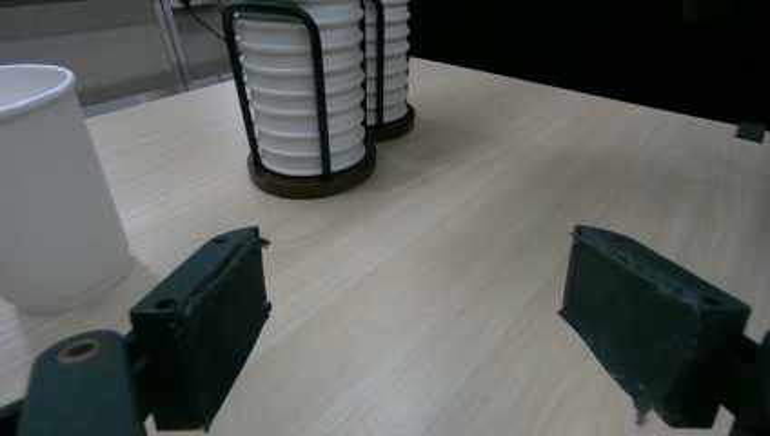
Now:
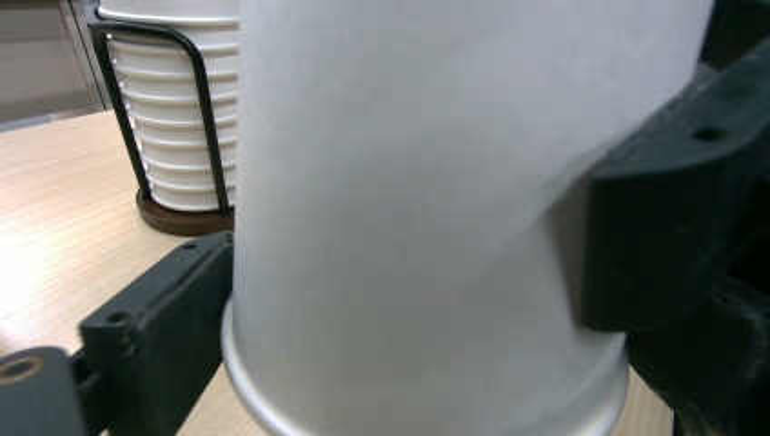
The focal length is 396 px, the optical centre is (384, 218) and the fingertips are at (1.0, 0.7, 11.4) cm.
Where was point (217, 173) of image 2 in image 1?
[323, 140]
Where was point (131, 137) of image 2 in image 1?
[247, 107]
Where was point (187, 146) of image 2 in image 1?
[299, 115]
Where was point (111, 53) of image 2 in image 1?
[236, 30]
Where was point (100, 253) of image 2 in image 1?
[221, 212]
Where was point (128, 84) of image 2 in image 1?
[248, 58]
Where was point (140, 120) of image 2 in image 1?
[257, 91]
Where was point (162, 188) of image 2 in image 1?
[272, 154]
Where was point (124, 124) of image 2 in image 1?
[242, 95]
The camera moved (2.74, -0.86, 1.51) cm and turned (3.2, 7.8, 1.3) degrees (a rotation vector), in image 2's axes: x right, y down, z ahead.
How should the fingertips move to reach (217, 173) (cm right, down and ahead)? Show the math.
In image 1: (323, 140)
Lens distortion: small
Without the rotation = (323, 140) rotated by (-3.2, -7.8, -1.3) degrees = (266, 163)
Parallax in x = 266 - 217 = 49 px
Pixels from centre = 266 - 384 = -118 px
Depth = (focal length * move right - pixels from centre * move ahead) / parallax = (396 * 2.74 - (-118) * 1.51) / 49 = (1085.04 - (-178.18)) / 49 = 1263.22 / 49 = 25.8 cm
Right of the camera: about -11.1 cm
Down from the camera: about -3.0 cm
Offset = (right, down, depth) - fingertips = (-11.1, -3.0, 25.8) - (1.0, 0.7, 11.4) = (-12.1, -3.7, 14.4) cm
Between the fingers? no
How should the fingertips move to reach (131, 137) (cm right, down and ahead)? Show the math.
In image 1: (247, 107)
Lens distortion: small
Without the rotation = (247, 107) rotated by (-3.2, -7.8, -1.3) degrees = (183, 129)
Parallax in x = 183 - 131 = 52 px
Pixels from centre = 183 - 384 = -201 px
Depth = (focal length * move right - pixels from centre * move ahead) / parallax = (396 * 2.74 - (-201) * 1.51) / 52 = (1085.04 - (-303.51)) / 52 = 1388.55 / 52 = 26.7 cm
Right of the camera: about -17.3 cm
Down from the camera: about -5.5 cm
Offset = (right, down, depth) - fingertips = (-17.3, -5.5, 26.7) - (1.0, 0.7, 11.4) = (-18.3, -6.2, 15.3) cm
Between the fingers? no
